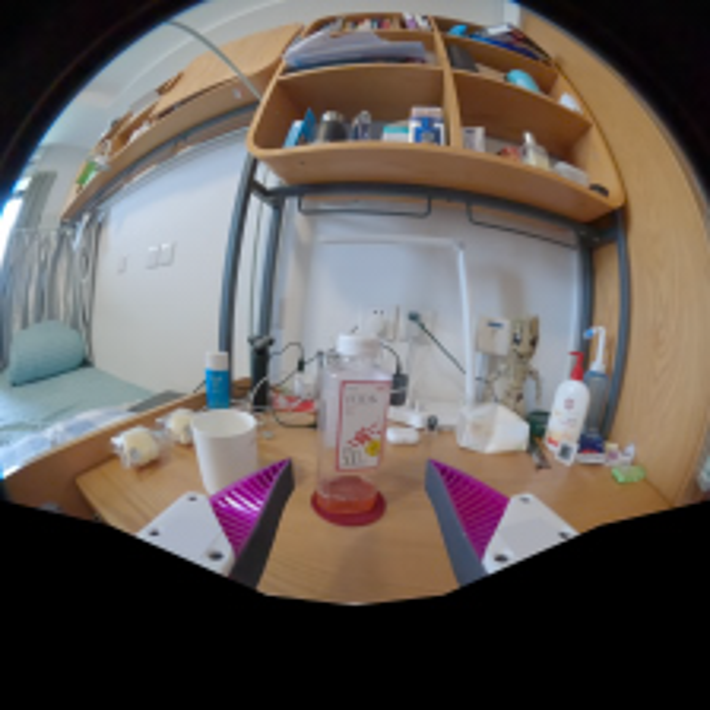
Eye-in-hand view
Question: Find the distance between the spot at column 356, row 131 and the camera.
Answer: 0.418 m

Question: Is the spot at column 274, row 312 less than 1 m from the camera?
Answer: yes

